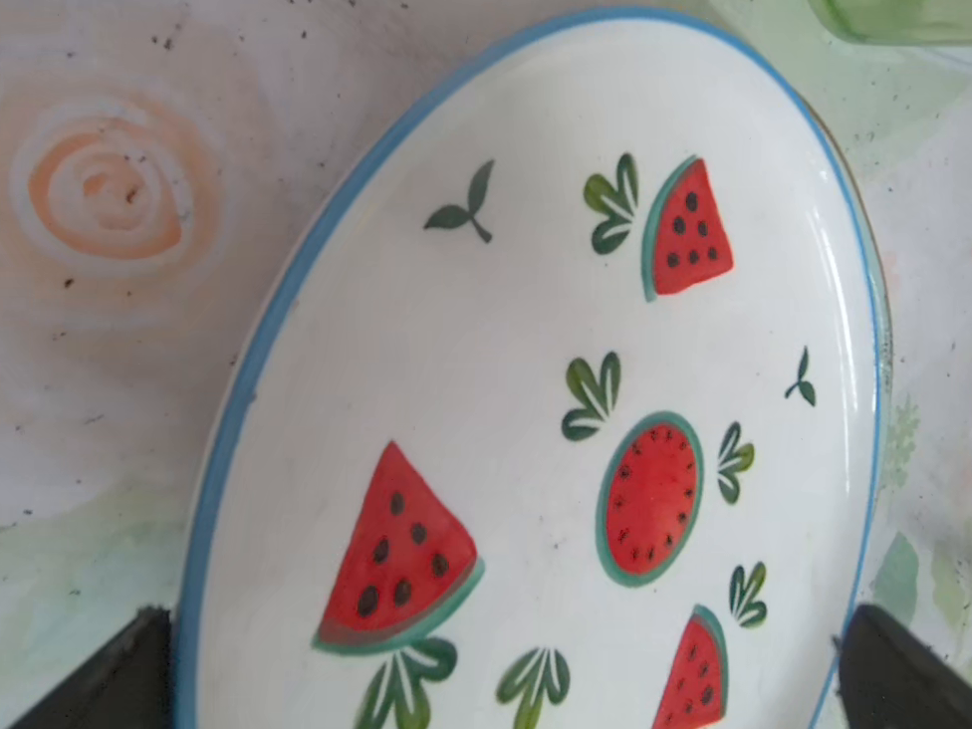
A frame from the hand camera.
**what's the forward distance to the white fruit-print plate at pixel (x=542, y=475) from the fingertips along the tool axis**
6.4 centimeters

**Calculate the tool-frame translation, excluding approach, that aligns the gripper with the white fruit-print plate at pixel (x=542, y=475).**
right: 0.8 centimeters and down: 2.8 centimeters

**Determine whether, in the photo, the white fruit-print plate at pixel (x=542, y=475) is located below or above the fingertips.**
above

